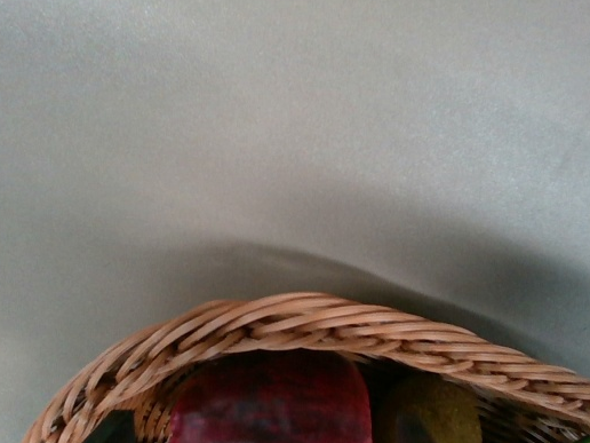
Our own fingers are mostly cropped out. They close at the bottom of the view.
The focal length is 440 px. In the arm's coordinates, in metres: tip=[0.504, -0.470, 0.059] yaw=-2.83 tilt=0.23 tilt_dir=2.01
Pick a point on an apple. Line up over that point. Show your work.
Apple: pixel (272, 440)
Spot straight below the gripper: (265, 437)
Gap right in the image ~ 0.003 m
Gap up in the image ~ 0.005 m
Image right, in the arm's axes = (cos(yaw), sin(yaw)) = (cos(-2.83), sin(-2.83)) = (-0.952, -0.307)
Image up, in the arm's axes = (-sin(yaw), cos(yaw)) = (0.307, -0.952)
Move = gap right * image right + gap up * image up = 0.003 * (-0.952, -0.307) + 0.005 * (0.307, -0.952) = (-0.001, -0.006) m
New position = tip + move = (0.504, -0.470) + (-0.001, -0.006) = (0.503, -0.476) m
Distance to move = sqrt((-0.001)**2 + (-0.006)**2) = 0.006 m
Lined up already (within 0.02 m)? 0.006 < 0.02, so yes
